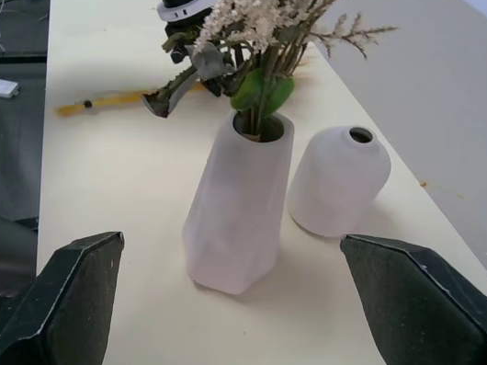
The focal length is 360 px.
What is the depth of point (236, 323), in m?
0.28
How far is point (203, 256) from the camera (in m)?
0.27
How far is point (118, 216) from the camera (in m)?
0.33
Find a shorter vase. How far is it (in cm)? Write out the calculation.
Pixel: (338, 181)
Edge pixels: (312, 233), (364, 127)
Span in the image = √((364 - 312)² + (233 - 127)²) = 118 px
Physical span ≈ 10.1 cm
Depth = focal length · physical span / span in the image = 360 · 10.1 / 118 = 30.8 cm
